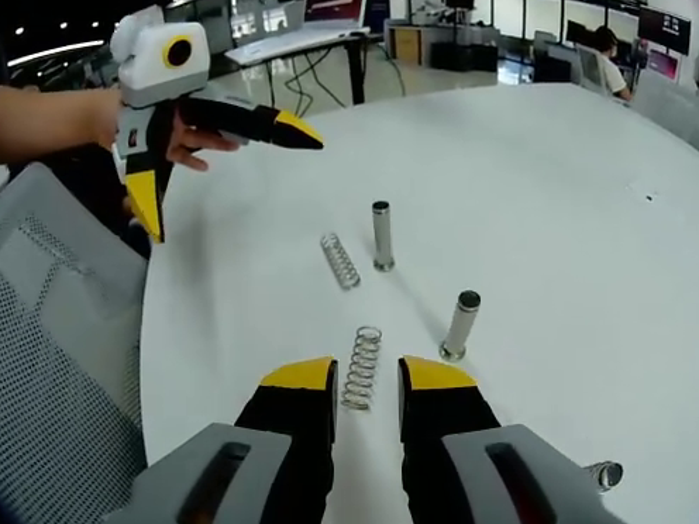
Is pixel 229,37 nearer than 3000 mm to the camera or not? True or false?
false
i need the depth for pixel 565,97
I need it in mm.
560 mm
Given 300 mm, is pixel 367,117 nearer the camera than that? True or false?
false
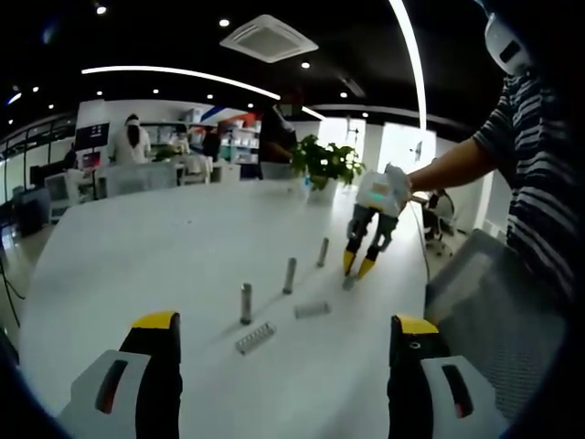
Is pixel 383,216 nearer than 140 mm to the camera or not? True or false?
false
i need the depth for pixel 374,279
I need it in mm.
345 mm
Given 2000 mm, is pixel 237,190 nearer the camera than that? True or false?
true
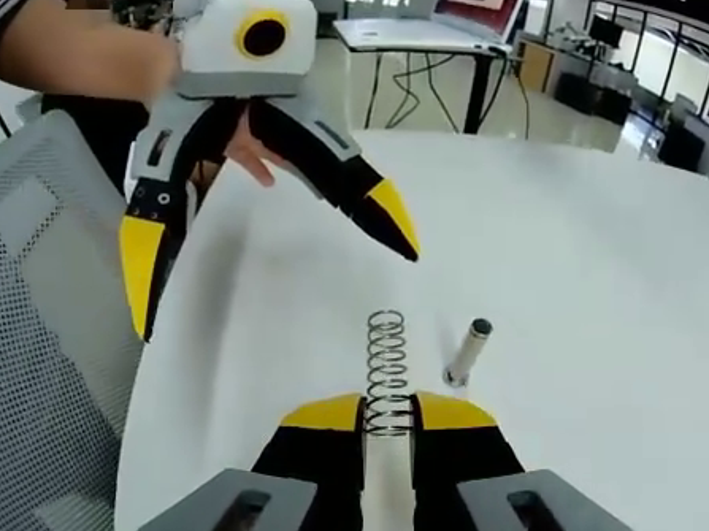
Is pixel 241,5 nearer than 73 mm to the camera or not? True or false?
false
i need the depth for pixel 386,281
I need it in mm.
263 mm
Given 380 mm, is pixel 300,343 nearer the camera than that? True or false?
true
